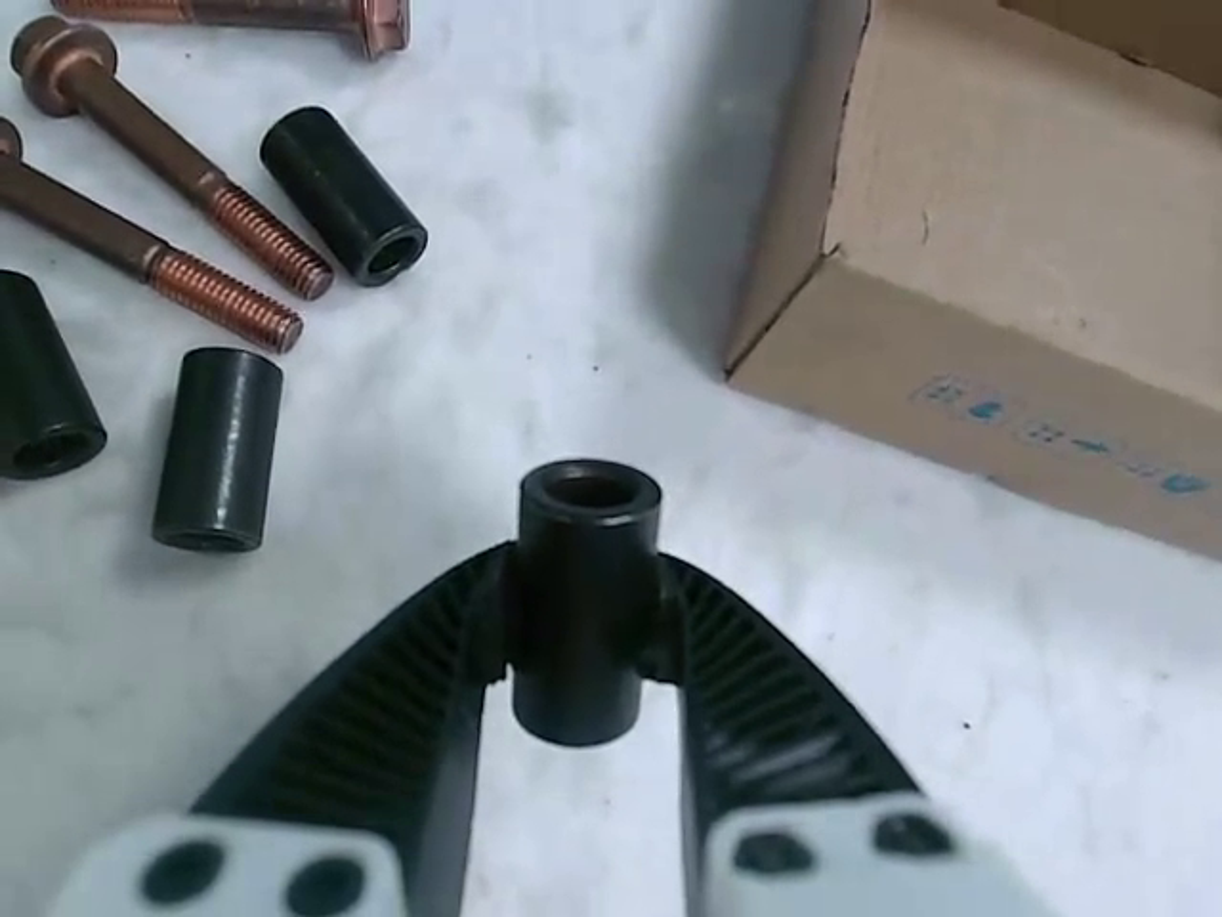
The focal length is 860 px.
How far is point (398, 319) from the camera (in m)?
0.169
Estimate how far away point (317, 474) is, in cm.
15.8
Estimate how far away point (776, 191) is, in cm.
17.9
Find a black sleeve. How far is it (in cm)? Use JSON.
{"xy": [589, 554], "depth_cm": 11.2}
